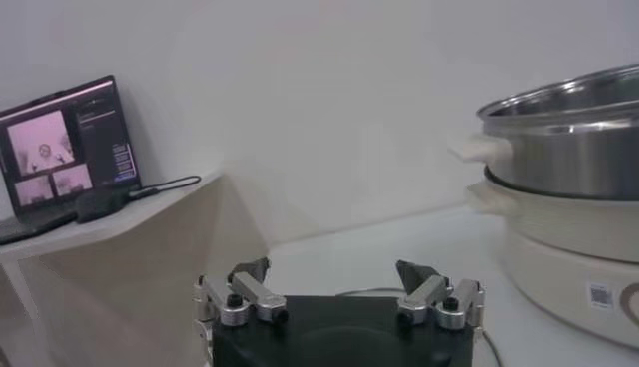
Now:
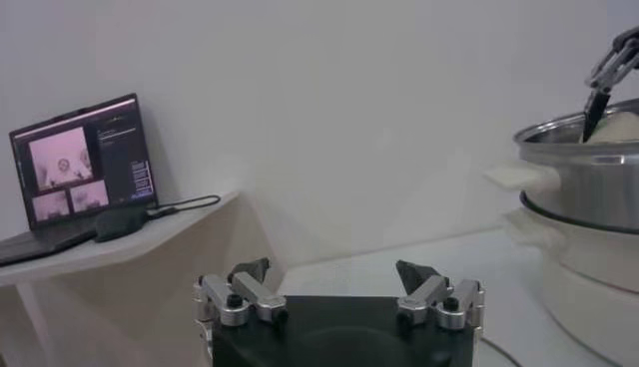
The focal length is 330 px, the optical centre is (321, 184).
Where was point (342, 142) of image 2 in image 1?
[322, 120]
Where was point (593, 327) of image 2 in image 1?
[545, 288]
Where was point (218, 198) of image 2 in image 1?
[198, 178]
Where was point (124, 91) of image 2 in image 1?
[102, 73]
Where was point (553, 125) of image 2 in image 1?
[516, 100]
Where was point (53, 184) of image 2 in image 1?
[35, 169]
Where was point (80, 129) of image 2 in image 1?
[58, 112]
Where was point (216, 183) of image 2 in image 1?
[198, 164]
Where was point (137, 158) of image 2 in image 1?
[118, 140]
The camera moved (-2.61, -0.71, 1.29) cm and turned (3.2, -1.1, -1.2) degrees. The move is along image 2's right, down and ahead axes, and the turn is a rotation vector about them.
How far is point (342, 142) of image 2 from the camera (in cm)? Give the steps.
Same point in image 1: (322, 120)
Lens distortion: small
Corrected for the turn = (322, 120) rotated by (-3.2, 1.1, 1.2) degrees = (329, 139)
Shift in x = 329 − 342 = -13 px
Pixels from centre = 329 − 321 = 8 px
Depth = (focal length × move right − pixels from centre × move ahead) / shift = (330 × (-2.61) − 8 × 1.29) / (-13) = (-861.3 − 10.32) / (-13) = -871.62 / (-13) = 67.0 cm
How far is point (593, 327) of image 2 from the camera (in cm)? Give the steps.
Same point in image 1: (545, 288)
Lens distortion: small
Corrected for the turn = (545, 288) rotated by (-3.2, 1.1, 1.2) degrees = (557, 315)
Shift in x = 557 − 593 = -36 px
Pixels from centre = 557 − 321 = 236 px
Depth = (focal length × move right − pixels from centre × move ahead) / shift = (330 × (-2.61) − 236 × 1.29) / (-36) = (-861.3 − 304.44) / (-36) = -1165.74 / (-36) = 32.4 cm
